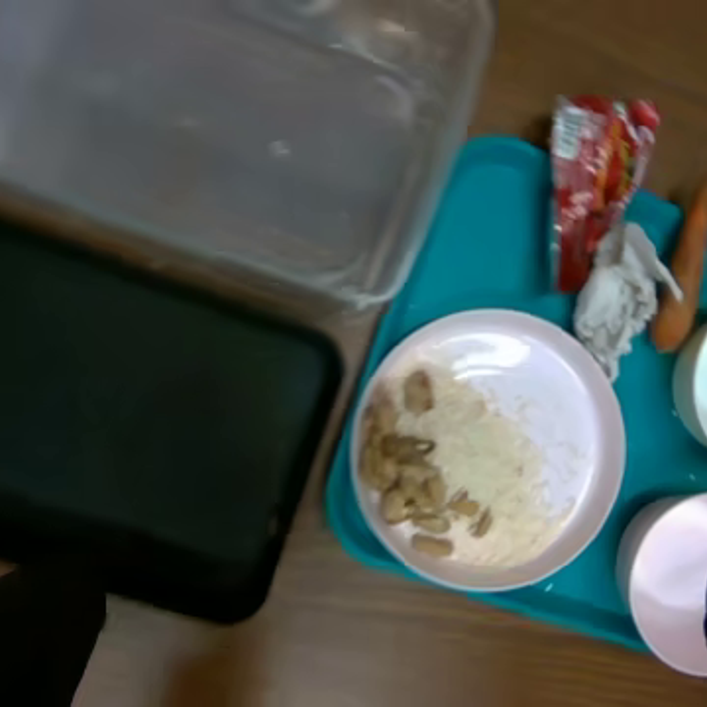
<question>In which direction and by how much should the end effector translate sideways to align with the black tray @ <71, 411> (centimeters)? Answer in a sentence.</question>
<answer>The lateral shift required before the jaws line up with the black tray @ <71, 411> is 21.1 centimeters to the left.</answer>
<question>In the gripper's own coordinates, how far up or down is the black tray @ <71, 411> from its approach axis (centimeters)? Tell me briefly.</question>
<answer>It's 13.6 centimeters down in the gripper's frame.</answer>
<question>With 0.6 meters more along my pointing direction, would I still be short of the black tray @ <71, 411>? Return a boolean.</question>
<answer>False</answer>
